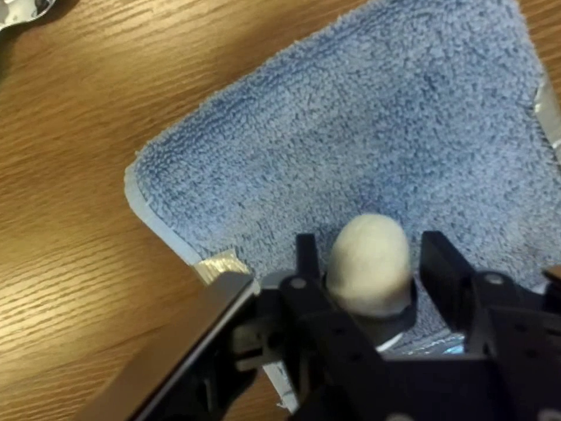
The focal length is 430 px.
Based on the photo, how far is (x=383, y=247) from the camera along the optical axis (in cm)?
14.9

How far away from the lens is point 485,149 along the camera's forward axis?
0.549 ft

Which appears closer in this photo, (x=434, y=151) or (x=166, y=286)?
(x=434, y=151)

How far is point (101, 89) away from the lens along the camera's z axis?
7.88 inches

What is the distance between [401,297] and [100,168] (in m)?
0.155

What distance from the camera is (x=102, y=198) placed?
219 mm

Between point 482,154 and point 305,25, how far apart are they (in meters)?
0.092

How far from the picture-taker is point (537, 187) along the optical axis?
6.70 inches

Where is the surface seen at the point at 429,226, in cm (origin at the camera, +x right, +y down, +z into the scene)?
(6.4, 0.7, 18.2)

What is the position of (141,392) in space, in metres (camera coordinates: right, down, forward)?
(-0.026, 0.034, 0.082)

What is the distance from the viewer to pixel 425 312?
19.7 centimetres

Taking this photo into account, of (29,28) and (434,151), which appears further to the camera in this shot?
(29,28)

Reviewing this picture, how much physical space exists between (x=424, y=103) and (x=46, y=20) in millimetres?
165

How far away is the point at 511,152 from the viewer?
16.7 cm

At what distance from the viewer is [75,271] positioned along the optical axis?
0.772 feet

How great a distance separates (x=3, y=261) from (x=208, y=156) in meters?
0.139

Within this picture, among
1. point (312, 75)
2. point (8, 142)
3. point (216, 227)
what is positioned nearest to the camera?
point (312, 75)
